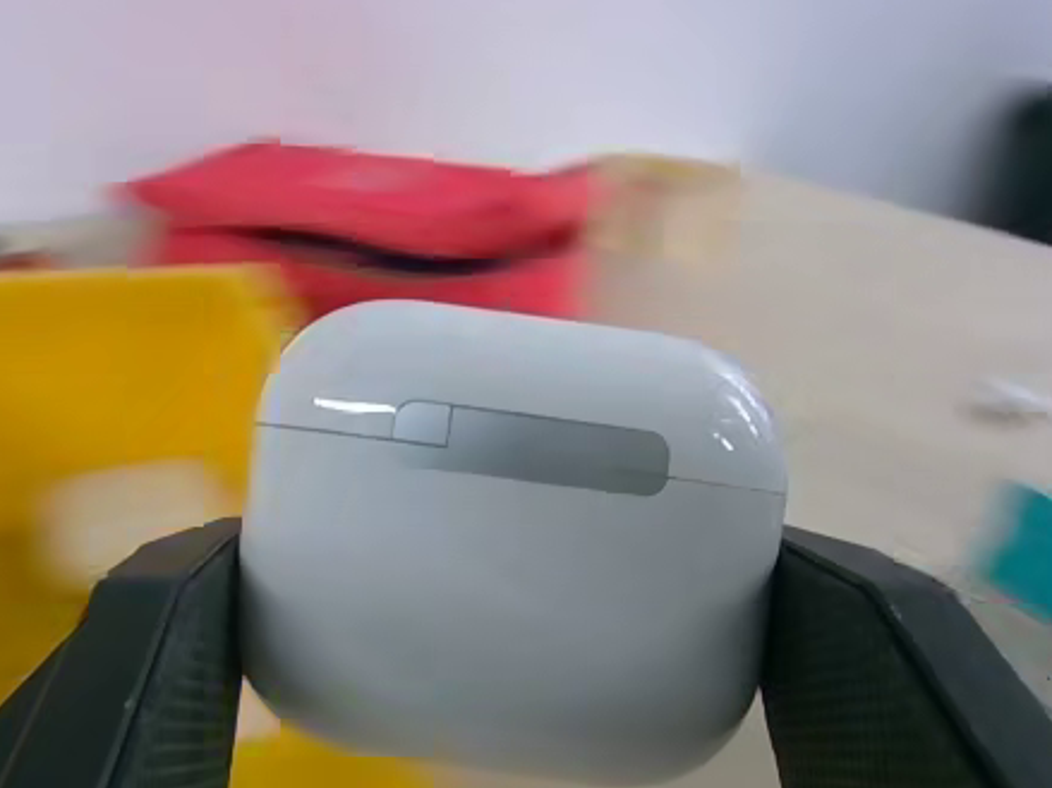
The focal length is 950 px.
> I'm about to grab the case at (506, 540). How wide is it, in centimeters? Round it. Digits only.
5
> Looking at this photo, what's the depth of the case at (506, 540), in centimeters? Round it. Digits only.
9
